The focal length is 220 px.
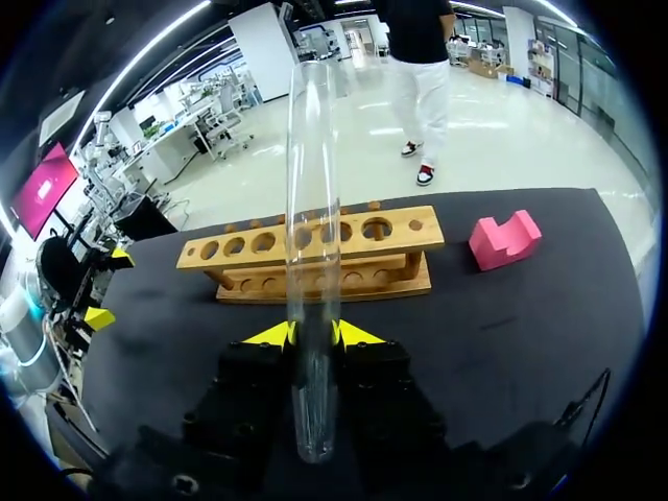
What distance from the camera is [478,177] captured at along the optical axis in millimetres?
1286

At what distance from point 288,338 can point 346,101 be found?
359.6 centimetres

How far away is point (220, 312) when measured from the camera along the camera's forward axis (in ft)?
0.80

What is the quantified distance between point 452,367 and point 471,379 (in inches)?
0.92

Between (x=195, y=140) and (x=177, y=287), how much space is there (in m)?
3.71

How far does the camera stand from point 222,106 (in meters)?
2.44

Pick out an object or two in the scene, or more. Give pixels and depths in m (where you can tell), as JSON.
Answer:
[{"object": "black desk", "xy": [492, 344], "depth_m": 0.141}, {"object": "pink notched block", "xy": [505, 239], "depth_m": 0.159}, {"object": "clear glass test tube", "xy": [313, 187]}]

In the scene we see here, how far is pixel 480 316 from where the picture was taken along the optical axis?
0.16 m

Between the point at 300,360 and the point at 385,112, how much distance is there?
2.90 m

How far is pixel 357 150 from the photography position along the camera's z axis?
1.85m

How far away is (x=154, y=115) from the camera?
4068 millimetres

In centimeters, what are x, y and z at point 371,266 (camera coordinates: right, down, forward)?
(5.0, 2.4, 21.6)

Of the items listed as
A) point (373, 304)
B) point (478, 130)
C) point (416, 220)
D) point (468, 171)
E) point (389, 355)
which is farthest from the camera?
point (478, 130)

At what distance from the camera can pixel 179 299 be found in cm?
27.4

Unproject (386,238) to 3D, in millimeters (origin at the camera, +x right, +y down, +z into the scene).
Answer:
(45, -3, 146)

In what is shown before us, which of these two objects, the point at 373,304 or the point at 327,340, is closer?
the point at 327,340

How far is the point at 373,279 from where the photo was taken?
0.682 ft

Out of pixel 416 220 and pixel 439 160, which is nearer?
pixel 416 220
